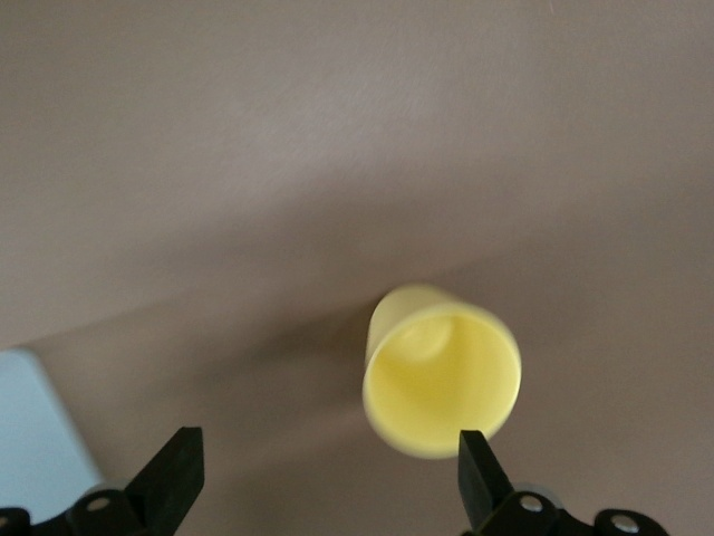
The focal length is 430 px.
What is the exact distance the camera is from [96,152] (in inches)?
9.77

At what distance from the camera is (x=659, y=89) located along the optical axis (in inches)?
10.52

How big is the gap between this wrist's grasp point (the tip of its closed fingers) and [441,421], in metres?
0.096

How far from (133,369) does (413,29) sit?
10.65 inches

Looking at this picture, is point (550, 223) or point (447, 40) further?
point (550, 223)

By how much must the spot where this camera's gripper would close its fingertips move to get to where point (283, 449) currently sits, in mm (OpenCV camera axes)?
(-43, 60, 135)

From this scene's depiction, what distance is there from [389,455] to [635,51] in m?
0.306

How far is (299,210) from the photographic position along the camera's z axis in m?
0.265

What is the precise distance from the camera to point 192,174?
0.837ft

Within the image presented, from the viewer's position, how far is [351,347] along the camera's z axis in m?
0.287

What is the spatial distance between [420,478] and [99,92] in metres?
0.324

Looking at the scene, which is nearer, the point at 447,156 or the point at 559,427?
the point at 447,156

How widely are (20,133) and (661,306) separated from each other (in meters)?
0.419

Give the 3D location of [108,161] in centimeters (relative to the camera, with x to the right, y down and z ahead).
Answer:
(-14.7, -6.5, 25.0)

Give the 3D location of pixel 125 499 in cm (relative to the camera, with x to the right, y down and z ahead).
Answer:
(-5.8, 5.6, 10.5)

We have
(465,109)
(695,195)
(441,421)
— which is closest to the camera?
(441,421)

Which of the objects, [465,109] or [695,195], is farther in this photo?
[695,195]

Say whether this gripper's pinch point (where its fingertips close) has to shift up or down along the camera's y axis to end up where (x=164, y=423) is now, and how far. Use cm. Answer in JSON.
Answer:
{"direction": "down", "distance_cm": 3.9}

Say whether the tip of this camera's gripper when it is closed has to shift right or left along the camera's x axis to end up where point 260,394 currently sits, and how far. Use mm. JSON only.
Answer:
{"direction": "left", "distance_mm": 57}

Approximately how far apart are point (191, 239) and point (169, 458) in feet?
0.538

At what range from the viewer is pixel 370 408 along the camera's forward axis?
8.53 inches

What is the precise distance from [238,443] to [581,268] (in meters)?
0.262

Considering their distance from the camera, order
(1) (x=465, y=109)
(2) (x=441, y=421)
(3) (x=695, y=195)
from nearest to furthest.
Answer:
(2) (x=441, y=421), (1) (x=465, y=109), (3) (x=695, y=195)

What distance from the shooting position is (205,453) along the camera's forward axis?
0.967 ft

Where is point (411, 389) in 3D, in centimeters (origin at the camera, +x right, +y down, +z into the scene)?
(3.2, 7.3, 27.0)

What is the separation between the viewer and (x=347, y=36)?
0.807 ft

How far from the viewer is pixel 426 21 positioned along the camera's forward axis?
0.248m
